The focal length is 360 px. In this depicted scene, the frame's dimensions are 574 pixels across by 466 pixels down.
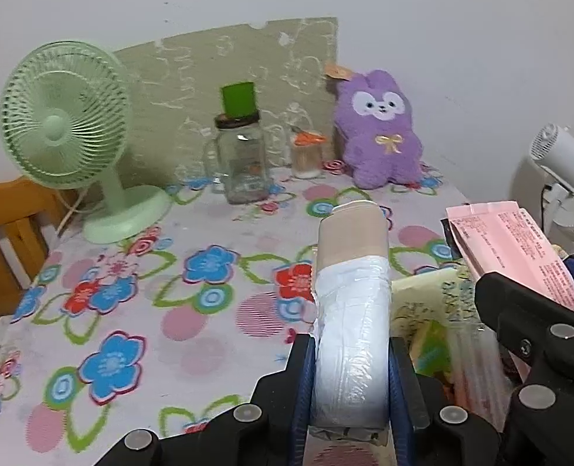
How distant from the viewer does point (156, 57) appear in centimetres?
56.5

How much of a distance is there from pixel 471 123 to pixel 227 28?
0.53 m

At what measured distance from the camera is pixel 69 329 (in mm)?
375

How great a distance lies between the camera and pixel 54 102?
372 millimetres

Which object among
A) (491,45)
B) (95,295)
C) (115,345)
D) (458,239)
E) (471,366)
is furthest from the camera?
(491,45)

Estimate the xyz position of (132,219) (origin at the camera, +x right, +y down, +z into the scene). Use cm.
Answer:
(-25.1, -2.3, 54.7)

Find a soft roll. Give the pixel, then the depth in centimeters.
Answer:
(352, 312), 11.1 centimeters

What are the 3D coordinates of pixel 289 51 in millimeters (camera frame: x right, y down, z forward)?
(-5, -323, 586)

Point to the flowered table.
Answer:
[119, 288]

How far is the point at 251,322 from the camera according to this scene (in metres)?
0.36

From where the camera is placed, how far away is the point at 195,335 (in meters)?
0.35

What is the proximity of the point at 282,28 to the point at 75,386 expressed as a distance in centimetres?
60.7

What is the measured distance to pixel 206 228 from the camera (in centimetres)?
52.7

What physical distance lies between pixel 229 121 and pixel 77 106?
225 millimetres

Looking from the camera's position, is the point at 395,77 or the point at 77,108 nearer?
the point at 77,108

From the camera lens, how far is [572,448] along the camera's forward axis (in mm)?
33

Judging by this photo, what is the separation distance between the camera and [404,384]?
0.271ft

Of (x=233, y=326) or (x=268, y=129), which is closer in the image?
(x=233, y=326)

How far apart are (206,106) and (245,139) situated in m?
0.16
